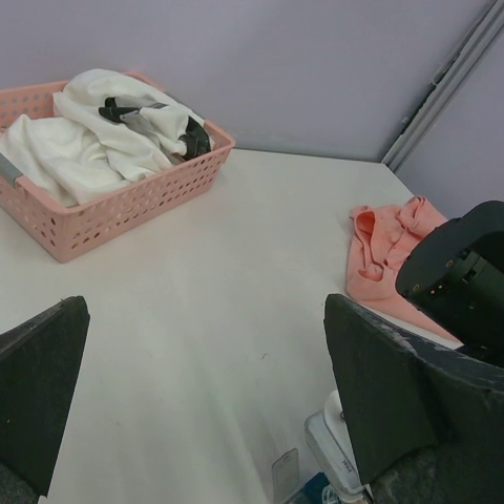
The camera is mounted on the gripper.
<question>How far is the pink slatted basket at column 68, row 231 from where the fingertips are? Report lengths in m.</question>
<answer>0.284</answer>
